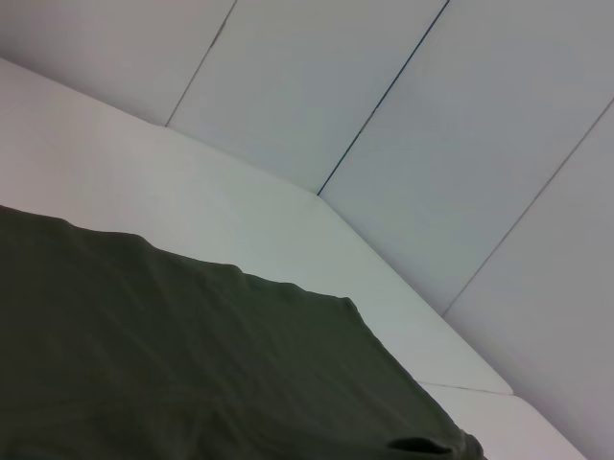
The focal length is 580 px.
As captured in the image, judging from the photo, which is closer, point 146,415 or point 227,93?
point 146,415

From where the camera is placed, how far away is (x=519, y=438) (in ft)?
2.311

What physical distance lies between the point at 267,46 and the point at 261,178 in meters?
0.232

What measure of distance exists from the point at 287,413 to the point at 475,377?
44.7 centimetres

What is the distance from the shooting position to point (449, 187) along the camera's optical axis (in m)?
1.070

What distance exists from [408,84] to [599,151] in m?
0.393

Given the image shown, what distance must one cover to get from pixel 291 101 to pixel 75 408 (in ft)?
2.782

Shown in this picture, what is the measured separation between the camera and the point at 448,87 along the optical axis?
3.626ft

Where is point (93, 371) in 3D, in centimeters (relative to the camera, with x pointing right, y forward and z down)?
(-12.8, 36.3, 8.5)

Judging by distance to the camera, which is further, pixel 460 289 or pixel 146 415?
pixel 460 289

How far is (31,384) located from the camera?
0.326m

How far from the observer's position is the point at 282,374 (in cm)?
49.7

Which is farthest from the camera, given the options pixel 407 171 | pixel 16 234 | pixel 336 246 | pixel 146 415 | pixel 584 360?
pixel 407 171

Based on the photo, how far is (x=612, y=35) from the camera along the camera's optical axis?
3.042ft

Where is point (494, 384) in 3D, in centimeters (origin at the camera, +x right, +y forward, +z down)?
(27.3, 83.2, 21.3)

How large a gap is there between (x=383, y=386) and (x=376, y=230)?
59.4 cm

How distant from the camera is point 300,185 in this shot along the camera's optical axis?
48.03 inches

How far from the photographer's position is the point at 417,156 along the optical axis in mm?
1124

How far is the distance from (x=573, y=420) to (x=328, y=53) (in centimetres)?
72.8

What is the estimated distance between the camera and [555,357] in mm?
889

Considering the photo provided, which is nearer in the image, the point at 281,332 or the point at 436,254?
the point at 281,332

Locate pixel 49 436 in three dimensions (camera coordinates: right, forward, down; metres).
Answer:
(-0.129, 0.302, 0.104)

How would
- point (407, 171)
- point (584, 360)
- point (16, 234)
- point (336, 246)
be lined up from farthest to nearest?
point (407, 171)
point (336, 246)
point (584, 360)
point (16, 234)
